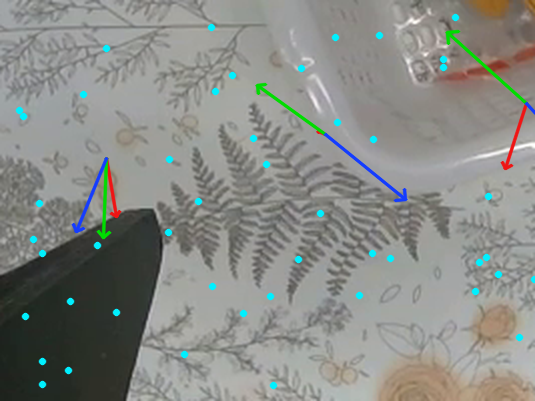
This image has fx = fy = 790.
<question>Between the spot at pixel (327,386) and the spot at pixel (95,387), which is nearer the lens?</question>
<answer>spot at pixel (95,387)</answer>
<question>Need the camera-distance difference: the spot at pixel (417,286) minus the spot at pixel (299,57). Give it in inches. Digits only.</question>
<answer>4.0</answer>
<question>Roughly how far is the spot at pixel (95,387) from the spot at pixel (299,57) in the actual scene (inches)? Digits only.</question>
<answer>7.5</answer>
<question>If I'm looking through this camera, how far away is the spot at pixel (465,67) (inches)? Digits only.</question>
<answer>15.1</answer>
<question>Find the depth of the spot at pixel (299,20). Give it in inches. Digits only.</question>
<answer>11.5</answer>
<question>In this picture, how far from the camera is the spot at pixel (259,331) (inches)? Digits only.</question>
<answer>16.1</answer>
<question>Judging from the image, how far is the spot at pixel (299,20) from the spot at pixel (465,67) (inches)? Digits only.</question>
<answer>4.9</answer>
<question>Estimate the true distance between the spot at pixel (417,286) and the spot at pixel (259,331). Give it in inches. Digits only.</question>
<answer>3.3</answer>
